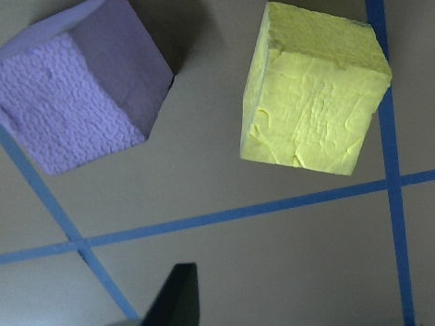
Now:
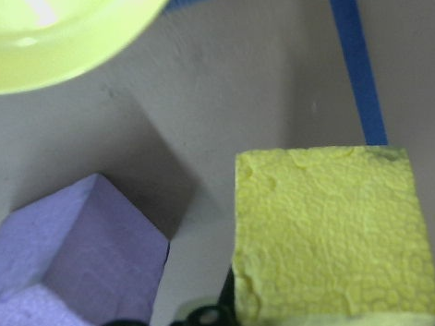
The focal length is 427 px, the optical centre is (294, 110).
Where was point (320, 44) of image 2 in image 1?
out of view
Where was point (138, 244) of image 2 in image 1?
[149, 58]
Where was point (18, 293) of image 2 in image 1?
[43, 45]
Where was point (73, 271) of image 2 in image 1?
[94, 41]
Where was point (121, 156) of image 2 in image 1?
out of view
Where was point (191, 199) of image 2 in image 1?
[200, 32]
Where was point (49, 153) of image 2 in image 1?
out of view
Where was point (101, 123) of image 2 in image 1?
out of view
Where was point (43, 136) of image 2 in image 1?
out of view
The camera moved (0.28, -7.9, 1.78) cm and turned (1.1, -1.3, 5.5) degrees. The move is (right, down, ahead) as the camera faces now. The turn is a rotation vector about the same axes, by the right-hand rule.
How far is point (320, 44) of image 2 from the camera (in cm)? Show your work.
Match in image 1: out of view, so can't triangulate
Estimated depth ≈ 17.7 cm
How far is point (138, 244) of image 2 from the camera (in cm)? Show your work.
Match in image 1: (149, 58)
Lens distortion: small
Without the rotation = (149, 58) rotated by (-1.1, 1.3, -5.5) degrees = (156, 80)
Parallax in y = 80 - 244 = -164 px
Pixels from centre = 80 - 110 = -30 px
Depth = (focal length · move down - pixels from centre · move ahead) / parallax = (427 · (-7.9) - (-30) · 1.78) / (-164) = (-3373.3 - (-53.4)) / (-164) = -3319.9 / (-164) = 20.2 cm
